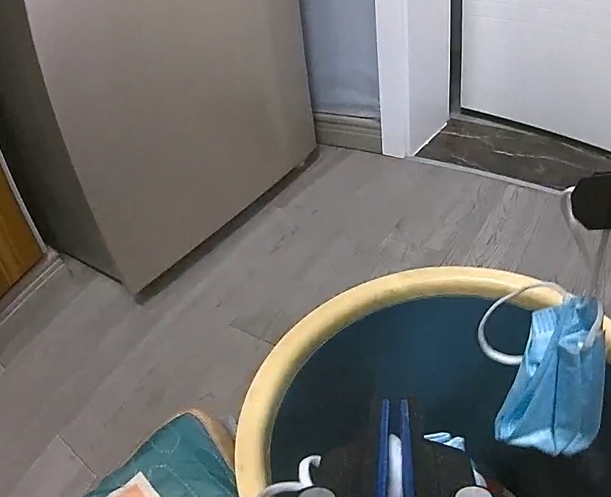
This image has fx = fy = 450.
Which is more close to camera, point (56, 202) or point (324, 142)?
point (56, 202)
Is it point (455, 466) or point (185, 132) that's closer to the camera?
point (455, 466)
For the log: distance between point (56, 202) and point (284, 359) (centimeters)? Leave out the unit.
65.3
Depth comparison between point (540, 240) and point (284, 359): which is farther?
point (540, 240)
